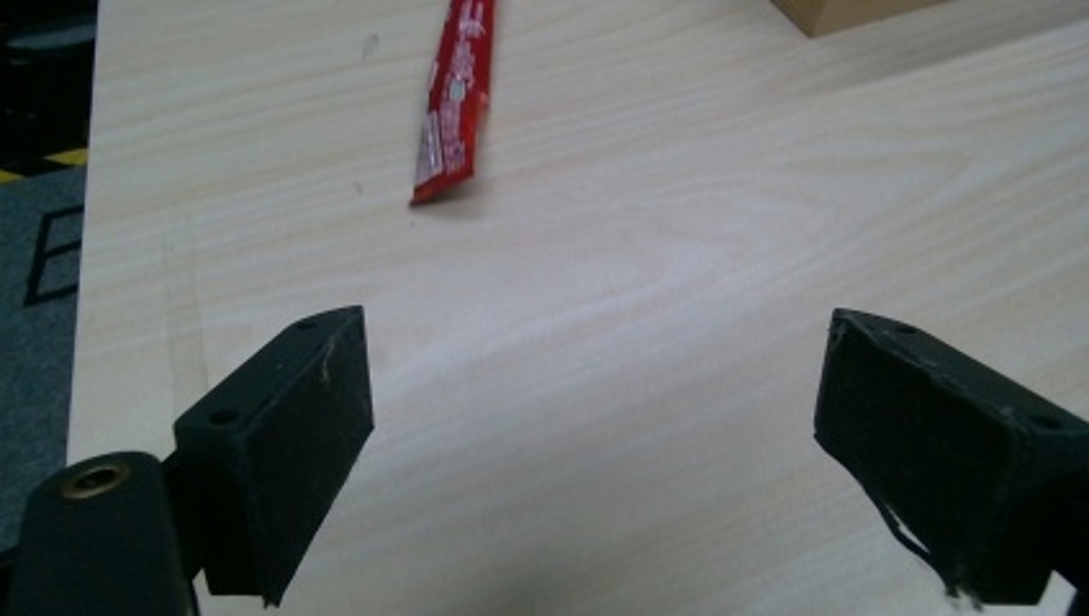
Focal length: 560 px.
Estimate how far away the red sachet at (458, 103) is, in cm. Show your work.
Actual size ~ 2.1 cm
Edge pixels: (429, 98), (487, 109)
Apparent size = sqrt((487 - 429)**2 + (109 - 98)**2) = 59 px
Depth = focal length * actual size / apparent size = 560 * 2.1 / 59 = 19.9 cm
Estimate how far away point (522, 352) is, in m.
0.159
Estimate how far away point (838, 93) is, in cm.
21.7
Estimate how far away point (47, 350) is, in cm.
85.3
